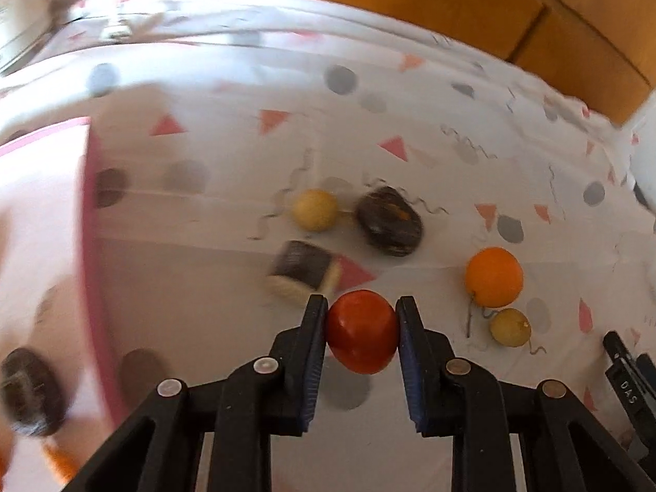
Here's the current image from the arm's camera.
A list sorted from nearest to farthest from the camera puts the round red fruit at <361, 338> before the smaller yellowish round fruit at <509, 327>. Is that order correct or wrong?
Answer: correct
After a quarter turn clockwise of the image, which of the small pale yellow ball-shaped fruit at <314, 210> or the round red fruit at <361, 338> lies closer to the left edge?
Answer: the round red fruit
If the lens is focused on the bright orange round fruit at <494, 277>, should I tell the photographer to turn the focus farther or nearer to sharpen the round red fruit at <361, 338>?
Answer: nearer
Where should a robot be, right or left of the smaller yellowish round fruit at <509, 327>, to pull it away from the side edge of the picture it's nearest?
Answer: left
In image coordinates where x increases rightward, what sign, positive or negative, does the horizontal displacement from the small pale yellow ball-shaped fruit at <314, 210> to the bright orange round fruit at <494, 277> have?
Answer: positive
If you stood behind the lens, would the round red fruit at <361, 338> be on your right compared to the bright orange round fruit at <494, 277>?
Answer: no
